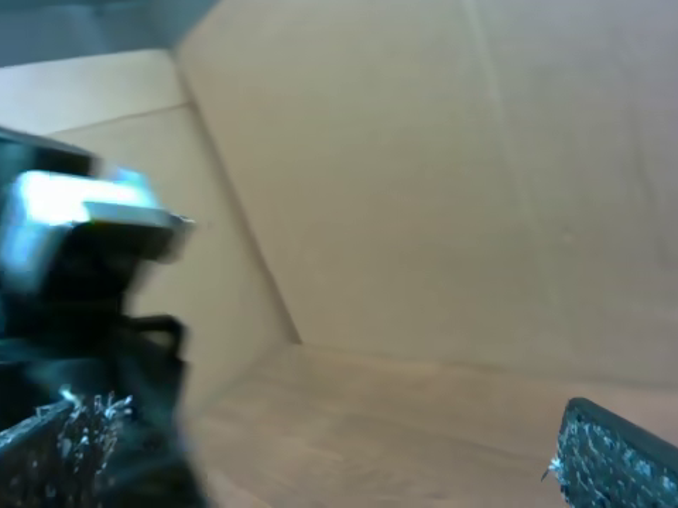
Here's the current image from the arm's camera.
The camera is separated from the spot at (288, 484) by 70.2 centimeters.
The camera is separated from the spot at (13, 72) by 89.2 centimeters.
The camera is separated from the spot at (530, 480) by 53.5 centimeters.
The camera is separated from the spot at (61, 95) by 93.6 centimeters.
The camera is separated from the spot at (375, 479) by 63.9 centimeters.
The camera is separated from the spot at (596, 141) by 51.5 centimeters.
